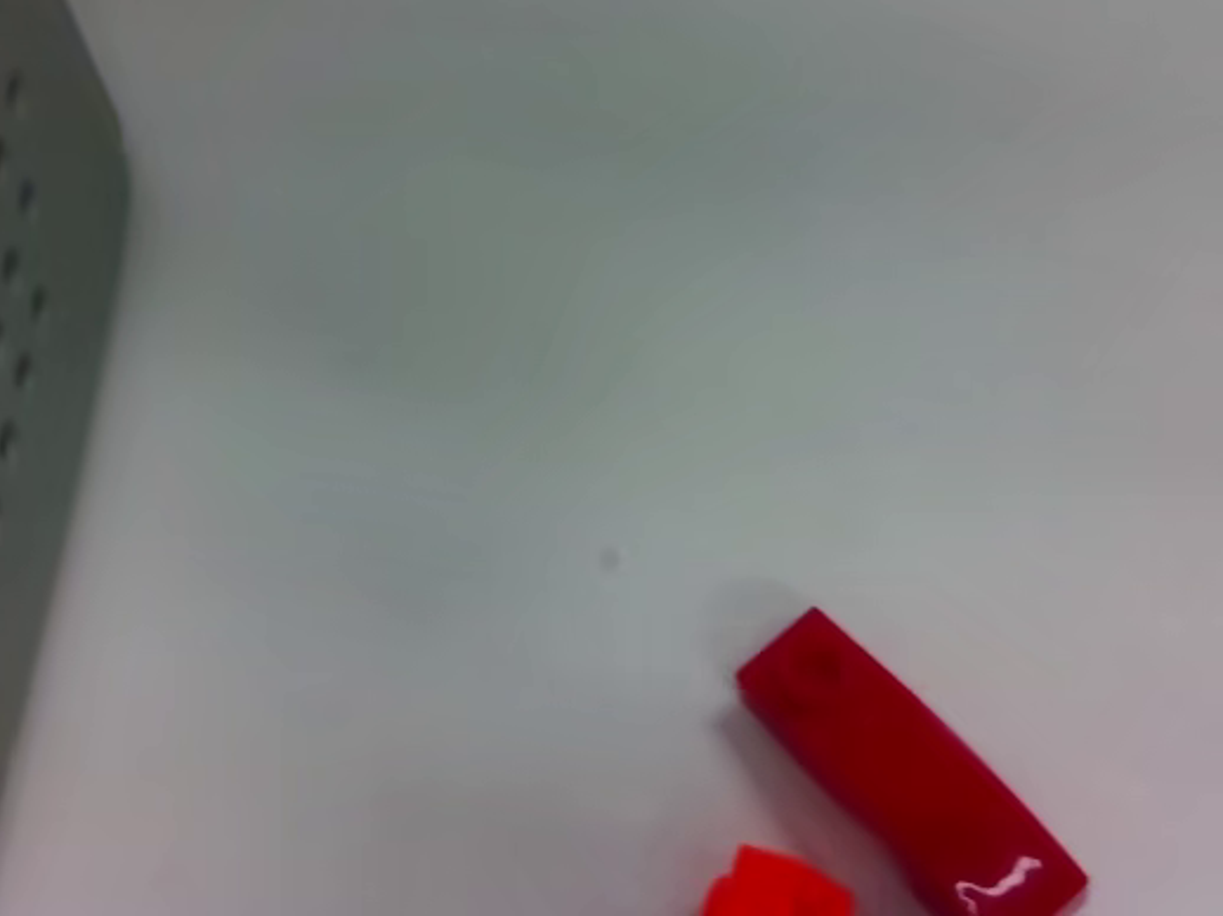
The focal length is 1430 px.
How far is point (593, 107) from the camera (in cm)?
24.8
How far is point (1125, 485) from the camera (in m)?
0.213
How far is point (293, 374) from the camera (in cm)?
23.2
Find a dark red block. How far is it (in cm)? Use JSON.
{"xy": [907, 763], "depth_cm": 18.8}
